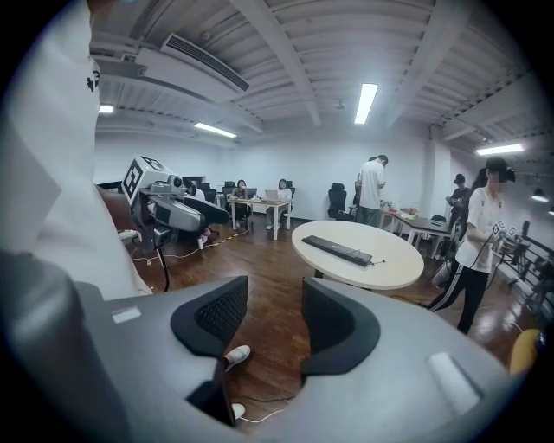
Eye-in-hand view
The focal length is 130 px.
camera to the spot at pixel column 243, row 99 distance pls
1.84 m.
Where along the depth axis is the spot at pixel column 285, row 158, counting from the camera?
2.98 m.
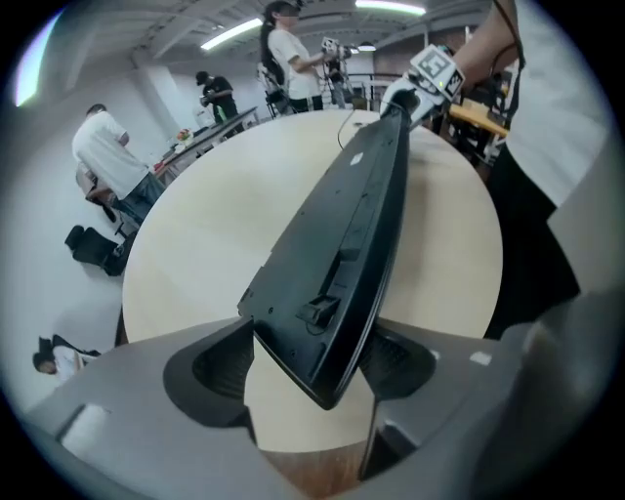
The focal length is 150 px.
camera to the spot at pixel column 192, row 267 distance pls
0.19 m.
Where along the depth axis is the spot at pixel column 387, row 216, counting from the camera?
0.09 m.
